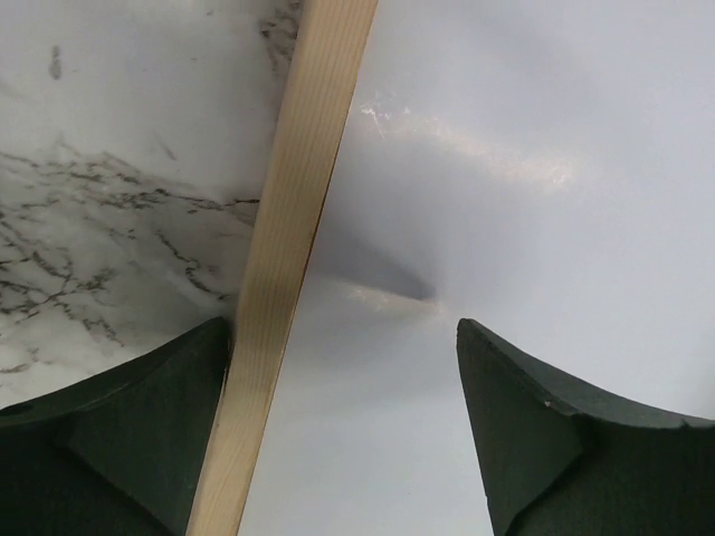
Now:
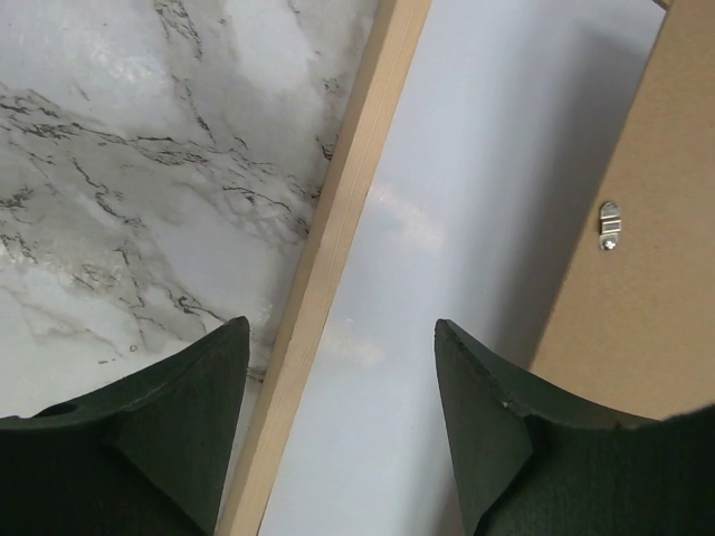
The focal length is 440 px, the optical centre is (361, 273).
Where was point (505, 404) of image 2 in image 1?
on the gripper
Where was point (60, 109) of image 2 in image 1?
[142, 174]
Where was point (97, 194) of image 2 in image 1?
[188, 270]
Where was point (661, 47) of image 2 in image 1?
out of view
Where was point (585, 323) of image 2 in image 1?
out of view
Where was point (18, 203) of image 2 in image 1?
[99, 285]
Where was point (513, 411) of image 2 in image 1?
on the gripper
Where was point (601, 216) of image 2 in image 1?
out of view
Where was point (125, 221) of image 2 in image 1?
[220, 297]
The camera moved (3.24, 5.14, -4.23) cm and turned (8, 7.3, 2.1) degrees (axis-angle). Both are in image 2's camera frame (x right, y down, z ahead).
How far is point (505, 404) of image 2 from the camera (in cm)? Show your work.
Match in image 1: it moves with the camera, so can't triangulate
Depth ~ 7.8 cm
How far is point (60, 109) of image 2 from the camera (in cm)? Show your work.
Match in image 1: (142, 174)
Lens distortion: small
Without the rotation = (142, 174) rotated by (-8, -7.3, -2.1) degrees = (70, 242)
Disparity in y = 242 - 109 = 133 px
Pixels from centre = 242 - 273 = -31 px
Depth = (focal length * move down - pixels from centre * move ahead) / disparity = (440 * 5.14 - (-31) * (-4.23)) / 133 = (2261.6 - 131.13) / 133 = 2130.47 / 133 = 16.0 cm
